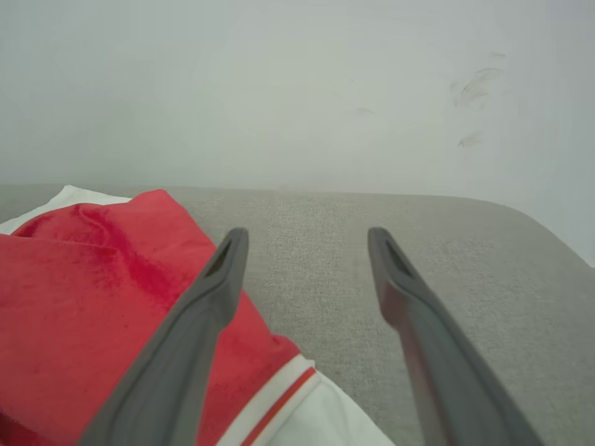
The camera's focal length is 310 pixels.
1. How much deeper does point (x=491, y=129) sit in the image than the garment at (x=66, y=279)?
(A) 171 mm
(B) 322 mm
(B)
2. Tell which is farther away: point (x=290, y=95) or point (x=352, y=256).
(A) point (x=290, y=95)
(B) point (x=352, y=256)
(A)
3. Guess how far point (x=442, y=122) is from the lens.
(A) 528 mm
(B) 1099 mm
(A)
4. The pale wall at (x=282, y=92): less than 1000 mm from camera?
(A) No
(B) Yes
(B)
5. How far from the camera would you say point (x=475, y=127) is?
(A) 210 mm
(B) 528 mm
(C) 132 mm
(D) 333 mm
(B)
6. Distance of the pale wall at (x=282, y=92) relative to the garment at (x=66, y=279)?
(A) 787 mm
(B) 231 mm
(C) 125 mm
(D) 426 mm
(D)
